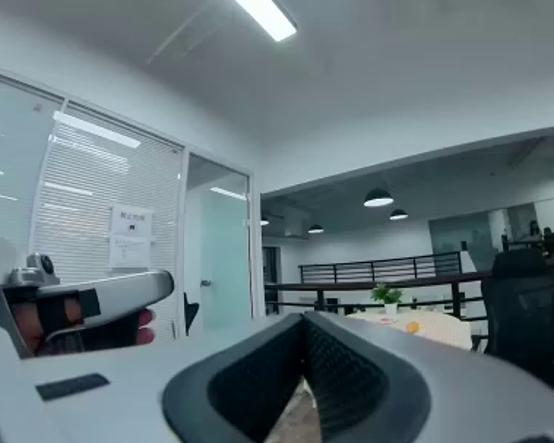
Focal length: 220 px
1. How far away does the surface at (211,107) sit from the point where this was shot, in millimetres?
Maybe 2386 mm.
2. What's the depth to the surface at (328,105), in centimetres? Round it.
Approximately 245 cm.
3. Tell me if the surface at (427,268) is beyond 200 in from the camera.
yes
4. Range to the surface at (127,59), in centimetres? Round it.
The surface at (127,59) sits about 165 cm away.
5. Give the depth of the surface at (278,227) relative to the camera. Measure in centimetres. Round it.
Estimated at 615 cm.
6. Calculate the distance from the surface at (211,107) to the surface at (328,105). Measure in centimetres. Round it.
Straight line: 143 cm.
